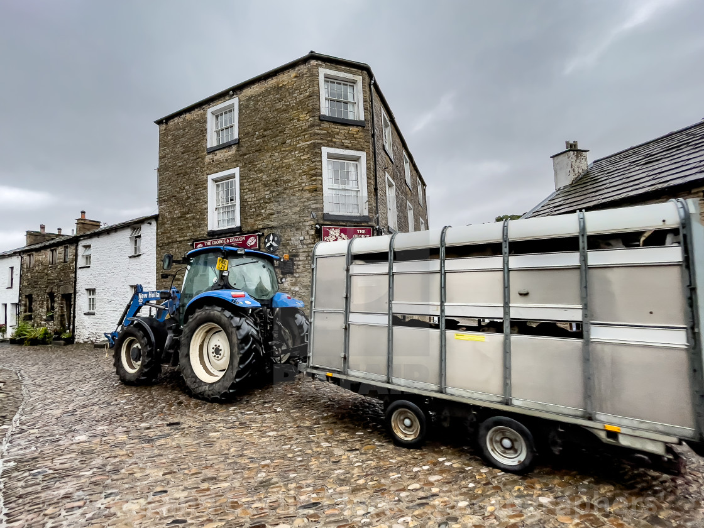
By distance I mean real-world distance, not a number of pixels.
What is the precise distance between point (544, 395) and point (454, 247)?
5.25 feet

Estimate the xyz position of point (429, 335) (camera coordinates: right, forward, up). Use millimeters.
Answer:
(834, 3691, -780)

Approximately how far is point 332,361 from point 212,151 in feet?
37.2

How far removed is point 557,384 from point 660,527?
1.07 meters

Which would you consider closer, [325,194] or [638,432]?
[638,432]

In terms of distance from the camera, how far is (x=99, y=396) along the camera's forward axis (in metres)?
5.97

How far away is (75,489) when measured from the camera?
9.93ft

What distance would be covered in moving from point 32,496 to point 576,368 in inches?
189

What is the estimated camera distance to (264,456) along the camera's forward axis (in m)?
3.66

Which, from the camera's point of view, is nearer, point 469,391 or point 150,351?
point 469,391

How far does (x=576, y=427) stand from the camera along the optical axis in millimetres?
2904

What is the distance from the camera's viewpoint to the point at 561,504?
8.92ft

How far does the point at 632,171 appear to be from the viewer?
7008 mm

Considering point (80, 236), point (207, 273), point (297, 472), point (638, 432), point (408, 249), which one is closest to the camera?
point (638, 432)

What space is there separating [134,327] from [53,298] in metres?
17.3

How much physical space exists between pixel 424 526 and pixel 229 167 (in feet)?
41.0

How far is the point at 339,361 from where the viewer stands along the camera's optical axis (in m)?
4.37

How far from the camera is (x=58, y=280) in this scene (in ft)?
59.9

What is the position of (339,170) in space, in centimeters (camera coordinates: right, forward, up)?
(-41, 1145, 316)

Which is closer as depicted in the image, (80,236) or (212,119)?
(212,119)

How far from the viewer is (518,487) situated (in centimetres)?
295

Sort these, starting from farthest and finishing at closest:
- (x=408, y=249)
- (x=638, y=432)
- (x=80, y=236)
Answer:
(x=80, y=236) → (x=408, y=249) → (x=638, y=432)

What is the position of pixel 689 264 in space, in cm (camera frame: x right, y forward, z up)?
(247, 250, 0)
